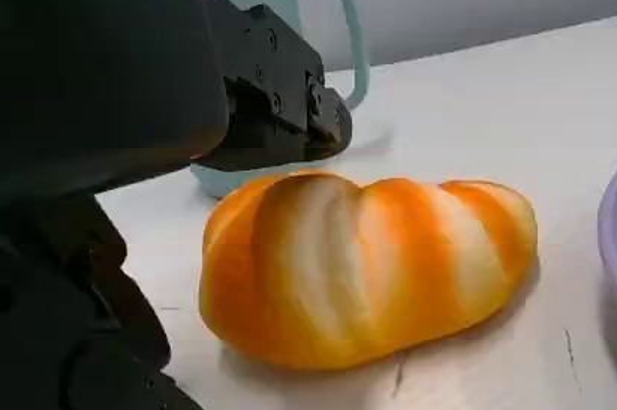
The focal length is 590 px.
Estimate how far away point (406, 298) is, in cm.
15.9
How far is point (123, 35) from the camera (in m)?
0.072
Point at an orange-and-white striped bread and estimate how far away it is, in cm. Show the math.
Position in the image: (331, 273)
Edges: (204, 263), (518, 282)
Size in the image = √((518 − 204)² + (282 − 263)²) = 315 px
Real size ≈ 9.1 cm
Distance from the camera = focal length × real size ÷ size in the image = 590 × 9.1 ÷ 315 = 17.0 cm
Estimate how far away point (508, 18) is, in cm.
41.0
